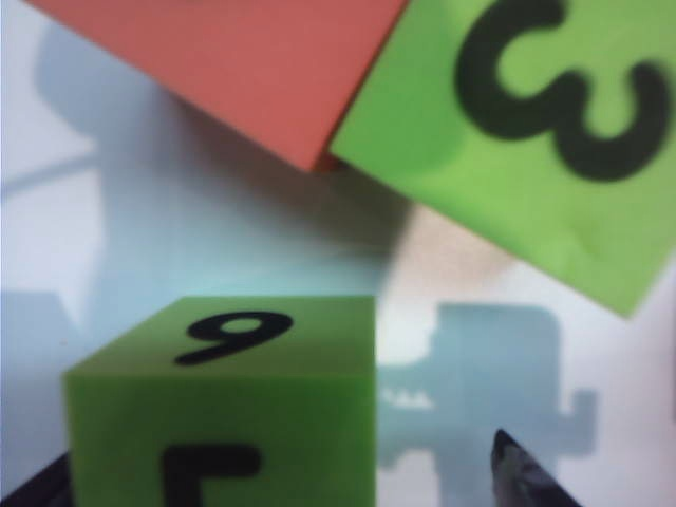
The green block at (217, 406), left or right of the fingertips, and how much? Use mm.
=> I'd say 12 millimetres left.
